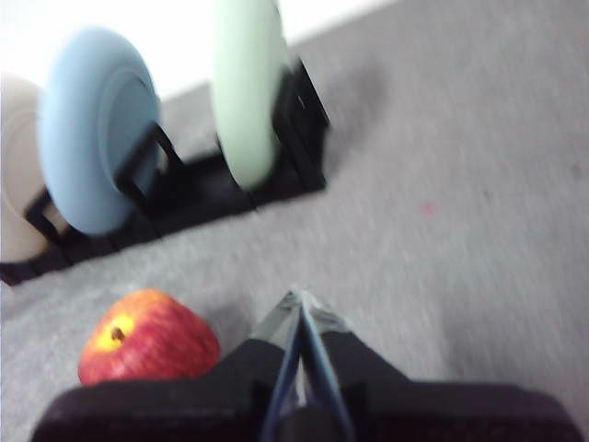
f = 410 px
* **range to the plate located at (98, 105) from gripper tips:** 12 in
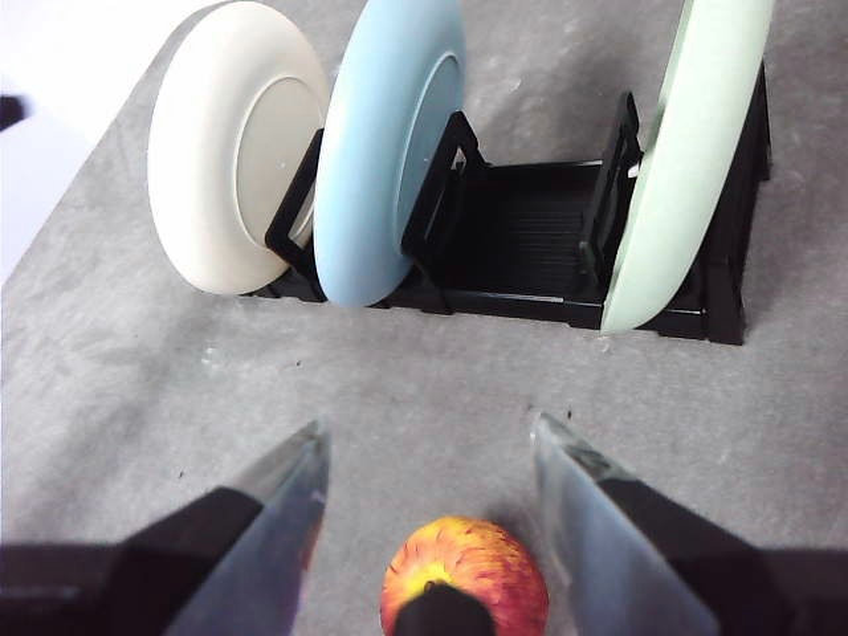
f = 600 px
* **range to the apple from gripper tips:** 6 in
